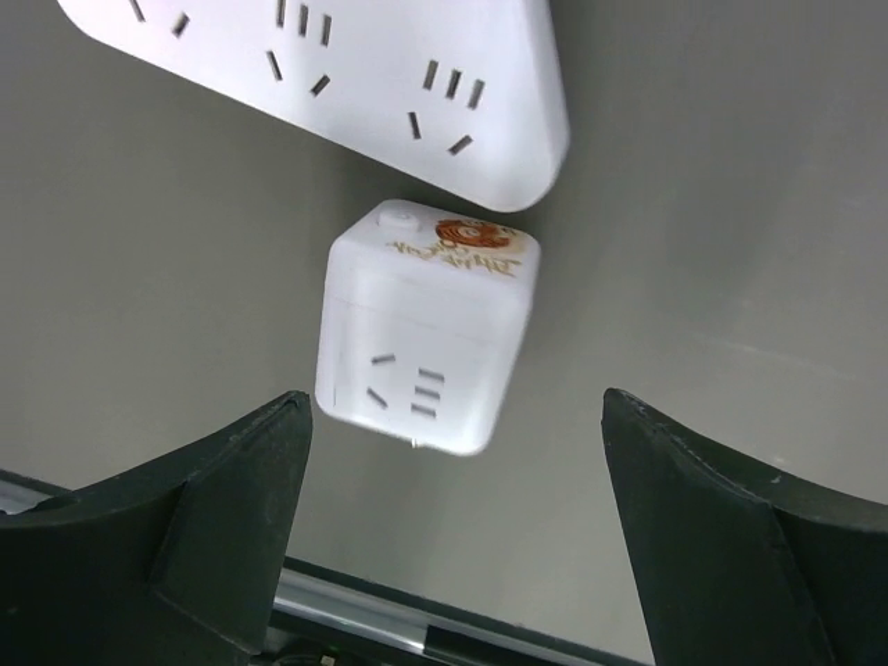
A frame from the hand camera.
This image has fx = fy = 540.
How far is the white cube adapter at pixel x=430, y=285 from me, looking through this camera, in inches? 5.5 in
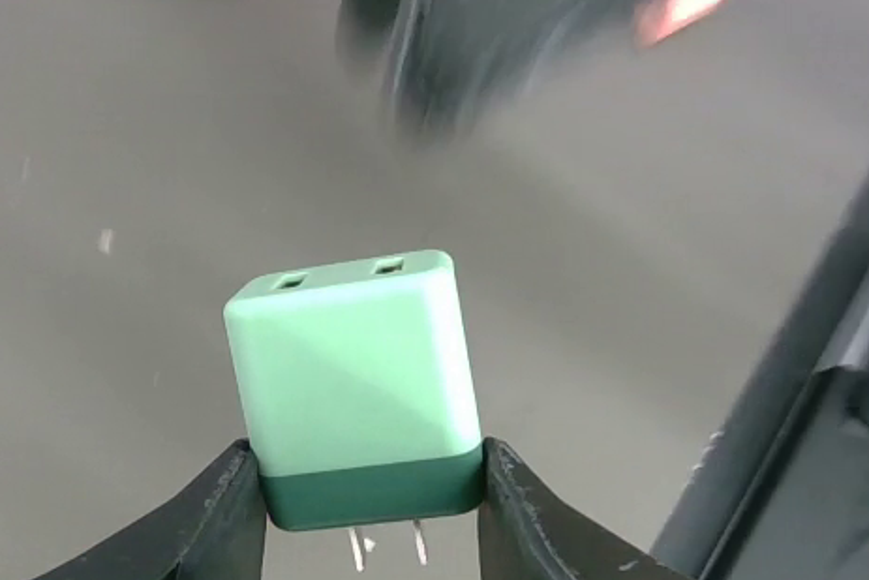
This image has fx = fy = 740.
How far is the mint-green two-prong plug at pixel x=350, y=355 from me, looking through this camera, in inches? 4.9 in
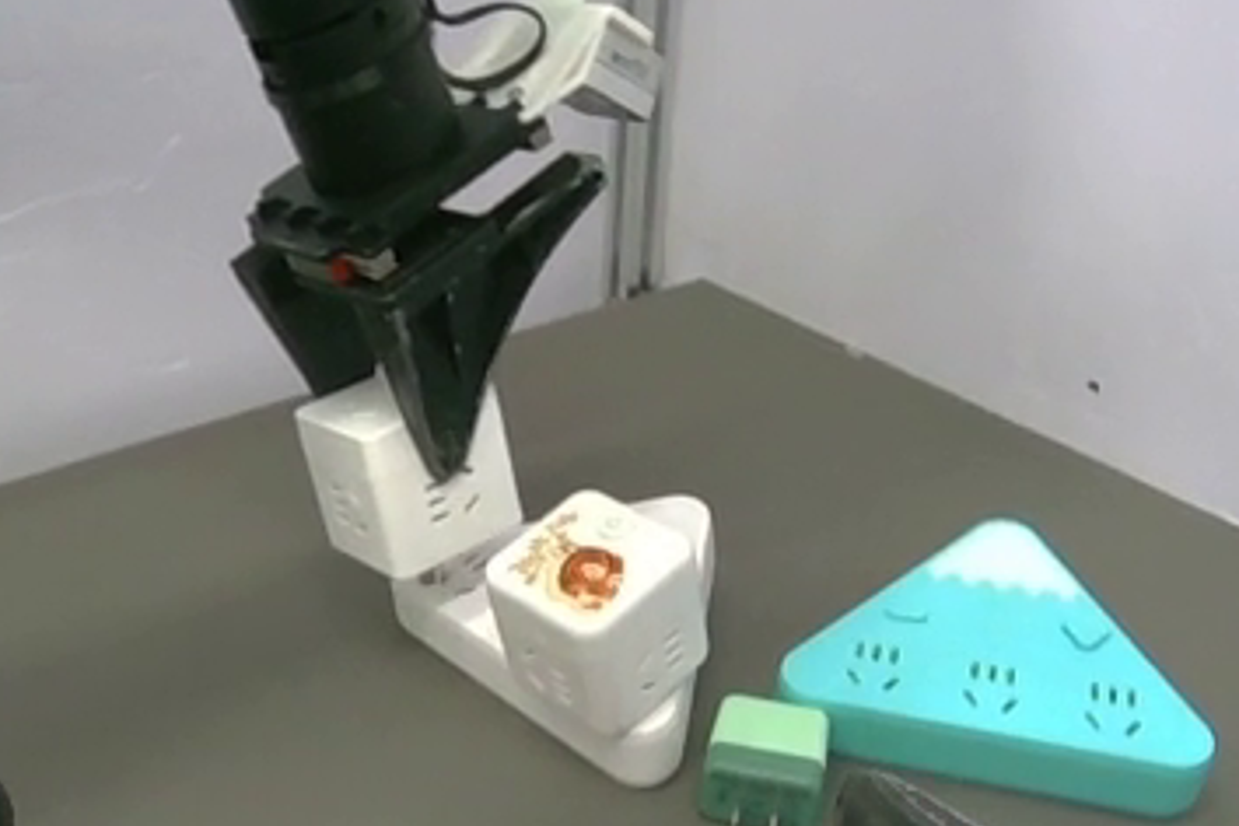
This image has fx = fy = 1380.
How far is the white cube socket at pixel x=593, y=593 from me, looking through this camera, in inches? 18.0 in
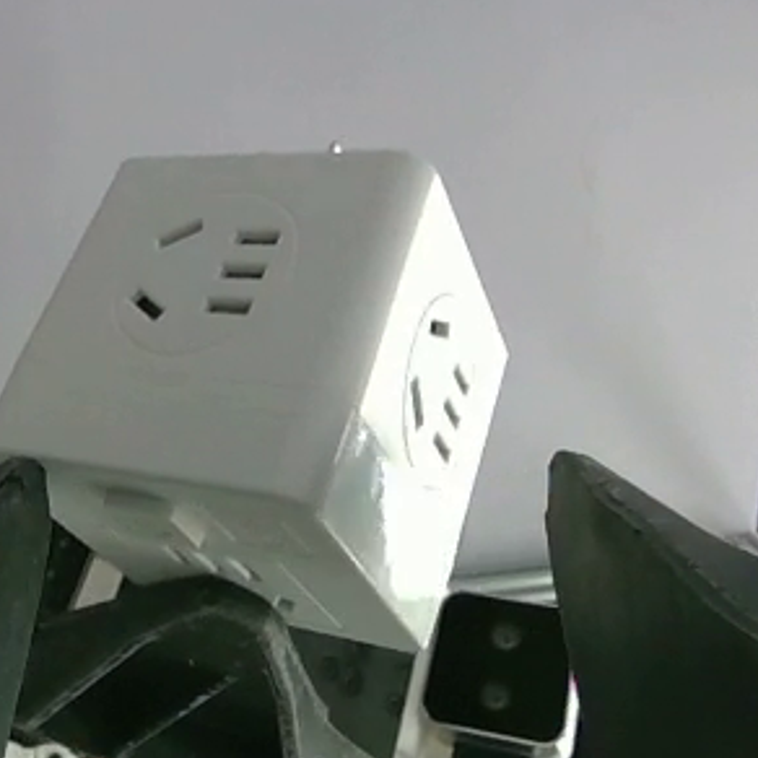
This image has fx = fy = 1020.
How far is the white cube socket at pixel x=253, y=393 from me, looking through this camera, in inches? 5.6 in
